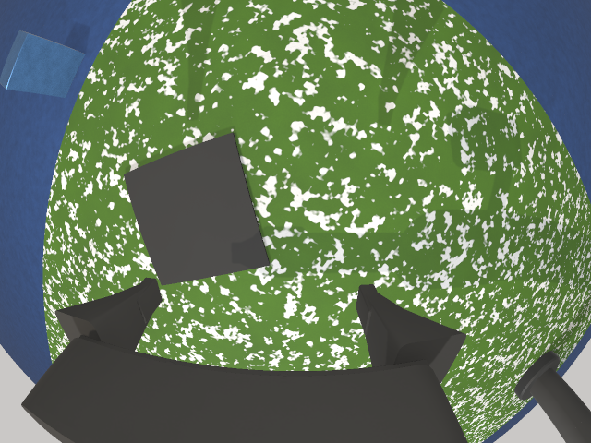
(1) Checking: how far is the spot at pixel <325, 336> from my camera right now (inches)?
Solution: 7.0 in.
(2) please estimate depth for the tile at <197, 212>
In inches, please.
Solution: 6.1 in.
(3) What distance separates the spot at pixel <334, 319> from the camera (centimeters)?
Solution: 17.5 cm.
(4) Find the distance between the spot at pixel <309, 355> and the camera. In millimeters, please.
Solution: 184 mm.
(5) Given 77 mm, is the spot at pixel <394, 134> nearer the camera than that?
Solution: No.
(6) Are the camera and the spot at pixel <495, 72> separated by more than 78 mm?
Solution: Yes.
